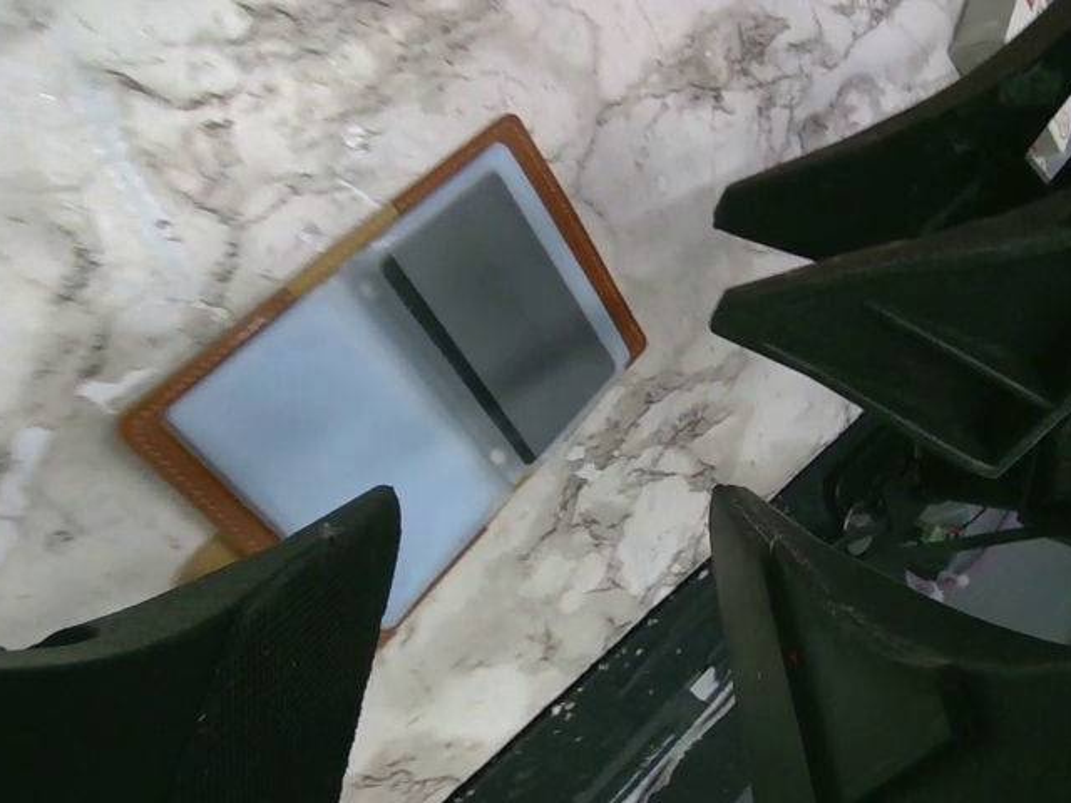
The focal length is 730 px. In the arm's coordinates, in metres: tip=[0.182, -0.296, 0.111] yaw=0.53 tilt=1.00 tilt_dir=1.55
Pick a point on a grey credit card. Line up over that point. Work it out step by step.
Grey credit card: at (471, 271)
Going straight down, the gripper lands at: (369, 455)
Gap right in the image ≈ 0.033 m
Gap up in the image ≈ 0.057 m
Image right, in the arm's axes = (cos(yaw), sin(yaw)) = (cos(0.53), sin(0.53)) = (0.863, 0.506)
Image up, in the arm's axes = (-sin(yaw), cos(yaw)) = (-0.506, 0.863)
Move = gap right × image right + gap up × image up = 0.033 × (0.863, 0.506) + 0.057 × (-0.506, 0.863) = (0.000, 0.066) m
Target = tip + move = (0.182, -0.296) + (0.000, 0.066) = (0.182, -0.230) m
Distance to move = √(0.000² + 0.066²) = 0.066 m
Already lined up (within 0.02 m)? 0.066 ≥ 0.02, so no
